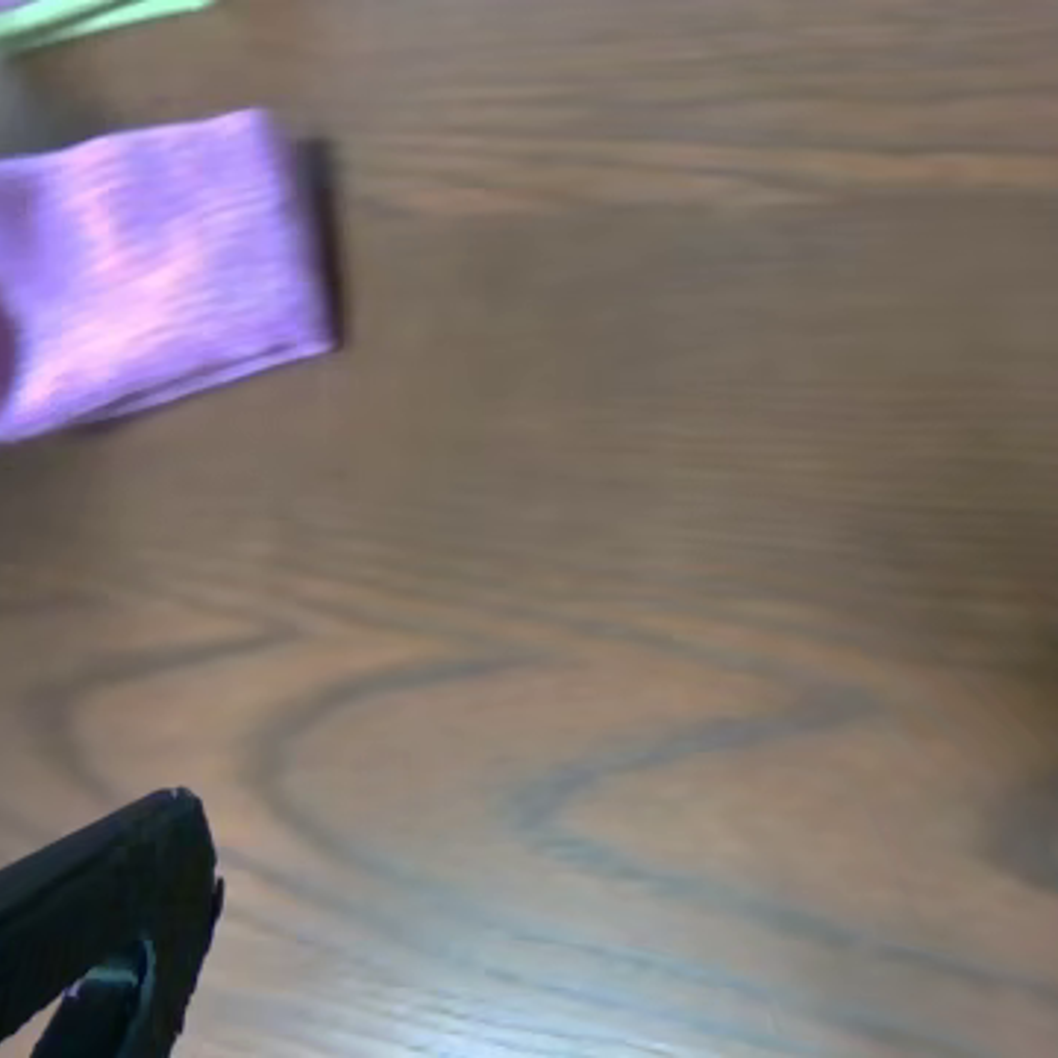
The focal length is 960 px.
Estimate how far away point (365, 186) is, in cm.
40.7
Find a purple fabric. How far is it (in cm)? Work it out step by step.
Location: (107, 283)
Endpoints: (76, 148), (131, 412)
Span in pixels = sqrt((131 - 76)^2 + (412 - 148)^2) = 270 px
True span: about 11.2 cm
Depth = focal length * true span / span in pixels = 960 * 11.2 / 270 = 39.8 cm
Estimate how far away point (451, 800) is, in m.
0.288
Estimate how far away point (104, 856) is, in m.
0.078
